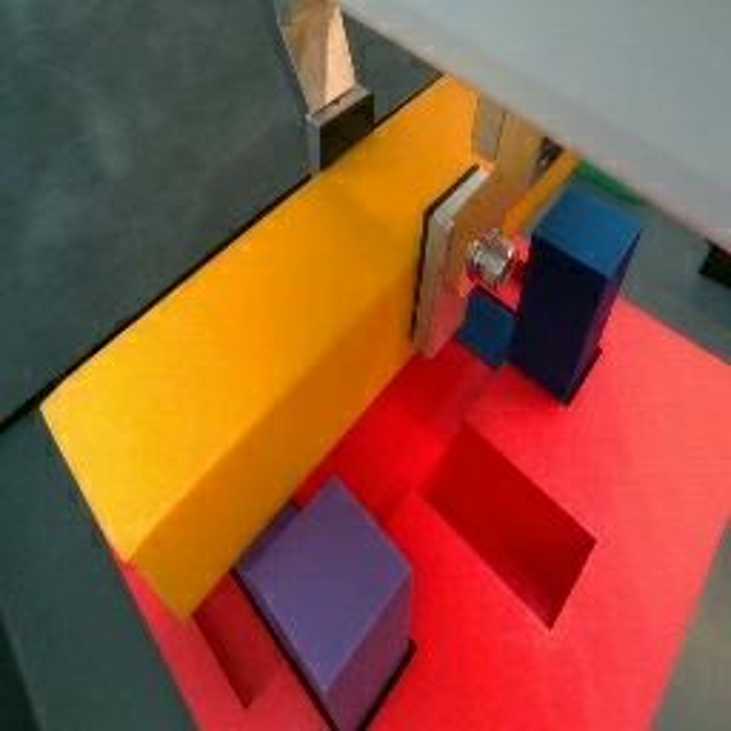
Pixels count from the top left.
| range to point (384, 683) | 14.3 cm. |
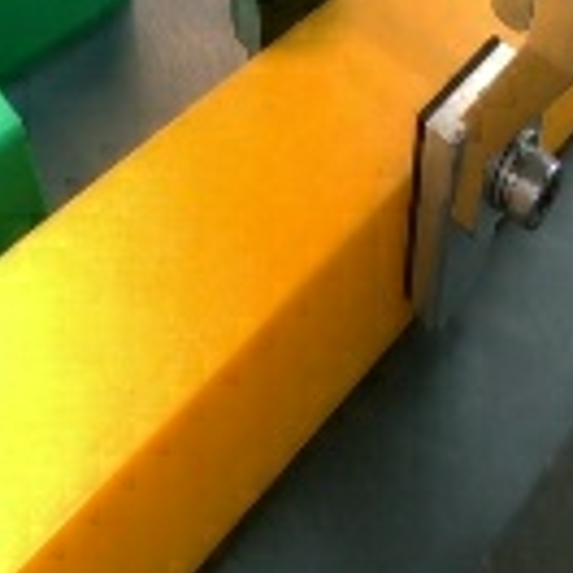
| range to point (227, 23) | 20.3 cm. |
